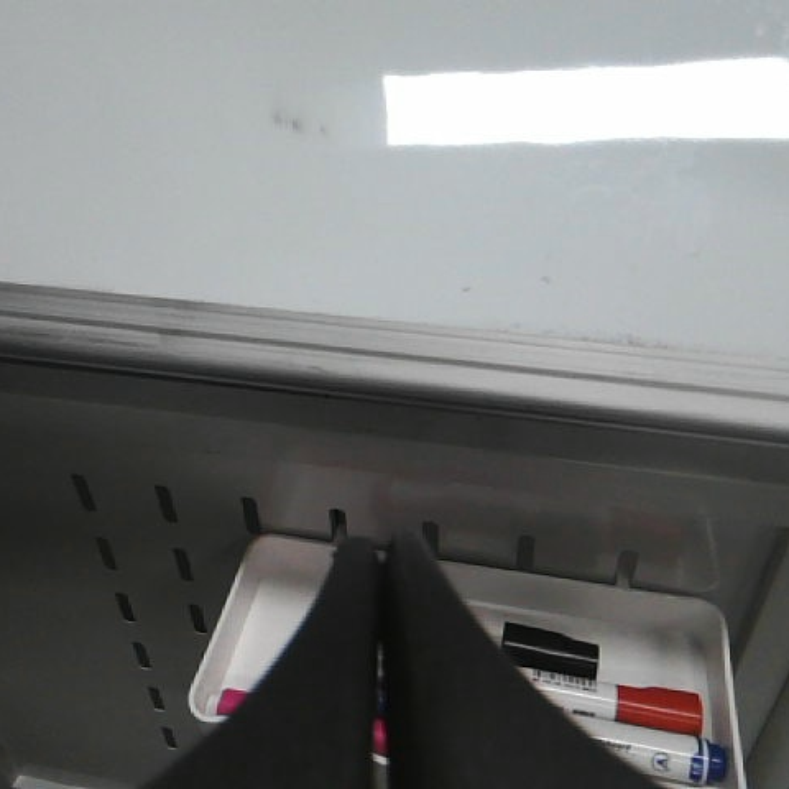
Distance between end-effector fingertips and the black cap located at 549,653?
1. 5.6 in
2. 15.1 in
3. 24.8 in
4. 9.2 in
4

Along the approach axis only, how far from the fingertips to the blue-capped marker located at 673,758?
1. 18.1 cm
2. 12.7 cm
2

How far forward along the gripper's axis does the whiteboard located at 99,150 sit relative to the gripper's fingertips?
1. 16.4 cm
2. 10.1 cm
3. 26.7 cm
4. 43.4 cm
1

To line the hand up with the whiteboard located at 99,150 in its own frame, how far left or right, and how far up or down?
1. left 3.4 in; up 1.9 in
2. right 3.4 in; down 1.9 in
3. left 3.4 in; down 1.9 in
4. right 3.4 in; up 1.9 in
1

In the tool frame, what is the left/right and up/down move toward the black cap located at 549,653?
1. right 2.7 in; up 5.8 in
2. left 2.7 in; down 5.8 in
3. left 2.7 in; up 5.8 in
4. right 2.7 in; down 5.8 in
4

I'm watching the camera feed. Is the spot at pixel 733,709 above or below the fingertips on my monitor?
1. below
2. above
1

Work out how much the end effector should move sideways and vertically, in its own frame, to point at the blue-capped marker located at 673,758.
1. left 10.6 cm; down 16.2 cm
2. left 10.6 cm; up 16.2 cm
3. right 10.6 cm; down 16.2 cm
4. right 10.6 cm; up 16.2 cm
3

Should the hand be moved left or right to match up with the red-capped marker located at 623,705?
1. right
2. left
1

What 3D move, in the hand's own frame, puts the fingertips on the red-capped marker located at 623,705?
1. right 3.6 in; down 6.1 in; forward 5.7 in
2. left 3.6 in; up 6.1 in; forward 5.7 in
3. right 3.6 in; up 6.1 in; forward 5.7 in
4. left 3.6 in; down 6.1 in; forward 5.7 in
1

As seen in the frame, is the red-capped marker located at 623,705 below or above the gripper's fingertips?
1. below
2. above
1

